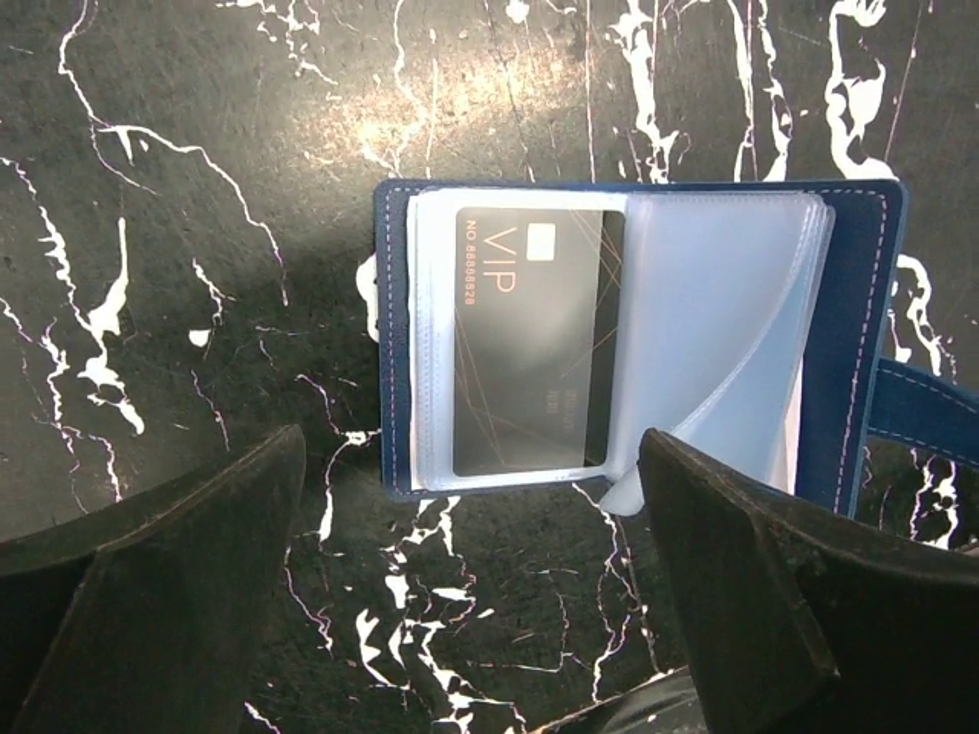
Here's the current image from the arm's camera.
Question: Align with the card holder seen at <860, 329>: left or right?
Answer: Right

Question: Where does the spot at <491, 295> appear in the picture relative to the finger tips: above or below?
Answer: Above

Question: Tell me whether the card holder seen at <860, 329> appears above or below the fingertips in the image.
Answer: Above

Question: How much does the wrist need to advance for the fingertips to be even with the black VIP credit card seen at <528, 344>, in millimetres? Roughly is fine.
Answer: Roughly 46 mm

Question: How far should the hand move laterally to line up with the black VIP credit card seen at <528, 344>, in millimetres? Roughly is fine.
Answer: Right: 17 mm

